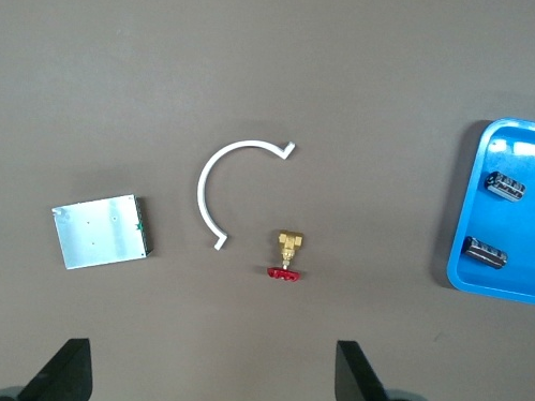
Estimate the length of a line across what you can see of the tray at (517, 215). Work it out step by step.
True size ≈ 26.3 cm
Endpoints: (503, 298), (533, 122)
Size in the image = √((533 - 503)² + (298 - 122)²) = 179 px
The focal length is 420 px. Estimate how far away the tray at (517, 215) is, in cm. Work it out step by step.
Depth = focal length × true size / size in the image = 420 × 26.3 / 179 = 61.7 cm
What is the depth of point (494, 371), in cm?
67.8
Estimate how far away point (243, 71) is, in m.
0.625
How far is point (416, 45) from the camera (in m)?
0.610
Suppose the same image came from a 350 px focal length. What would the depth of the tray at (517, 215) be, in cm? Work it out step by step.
Depth = focal length × true size / size in the image = 350 × 26.3 / 179 = 51.4 cm
